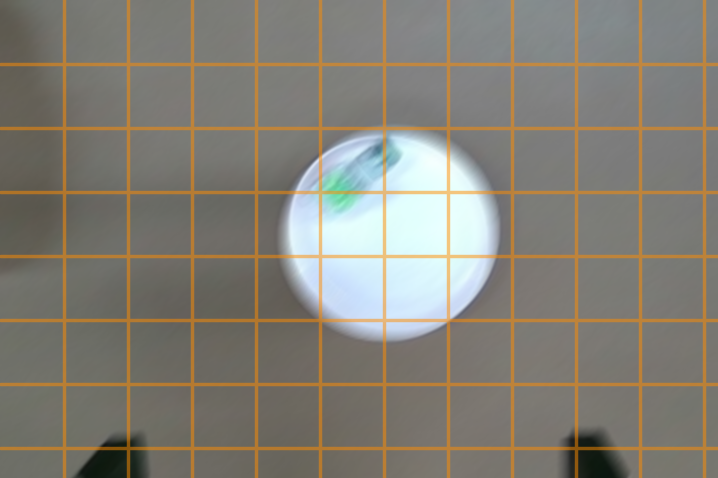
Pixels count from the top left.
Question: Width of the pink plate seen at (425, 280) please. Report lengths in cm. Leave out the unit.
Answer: 18.6

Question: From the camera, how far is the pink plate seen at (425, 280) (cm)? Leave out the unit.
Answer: 64.3

